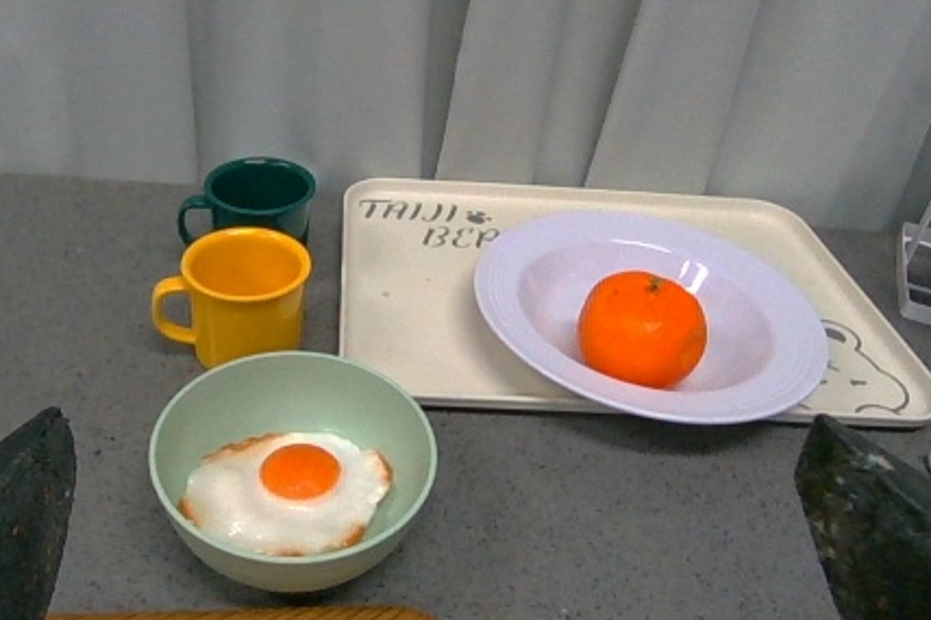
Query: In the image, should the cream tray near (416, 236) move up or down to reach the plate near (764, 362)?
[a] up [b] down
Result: b
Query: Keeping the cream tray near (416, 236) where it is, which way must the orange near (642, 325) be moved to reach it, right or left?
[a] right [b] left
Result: b
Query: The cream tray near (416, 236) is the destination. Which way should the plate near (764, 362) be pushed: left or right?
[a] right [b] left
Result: b
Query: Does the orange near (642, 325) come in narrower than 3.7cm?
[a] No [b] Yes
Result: a
